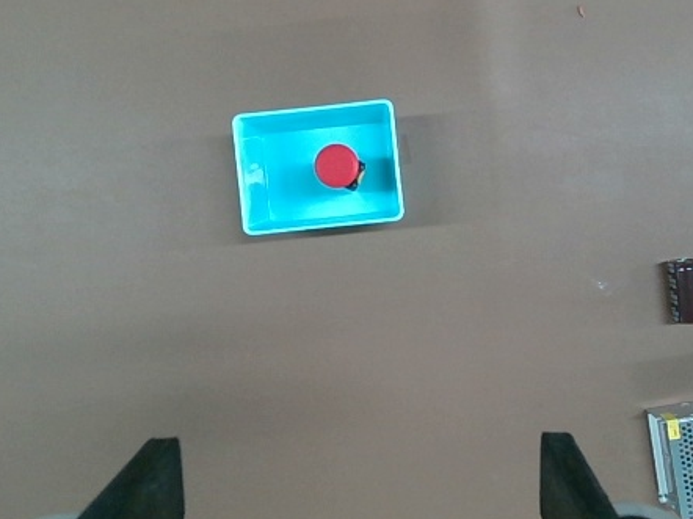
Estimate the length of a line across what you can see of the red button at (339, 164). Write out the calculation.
Real size ≈ 3.7 cm
Edge pixels: (332, 187), (346, 146)
Size in the image = sqrt((346 - 332)^2 + (187 - 146)^2) = 43 px
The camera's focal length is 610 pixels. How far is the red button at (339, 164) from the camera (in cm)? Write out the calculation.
Depth = focal length * real size / size in the image = 610 * 3.7 / 43 = 52.5 cm
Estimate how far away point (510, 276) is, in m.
0.610
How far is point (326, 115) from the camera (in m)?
0.560
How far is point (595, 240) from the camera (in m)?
0.609
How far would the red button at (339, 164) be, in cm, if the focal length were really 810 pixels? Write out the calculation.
Depth = focal length * real size / size in the image = 810 * 3.7 / 43 = 69.7 cm
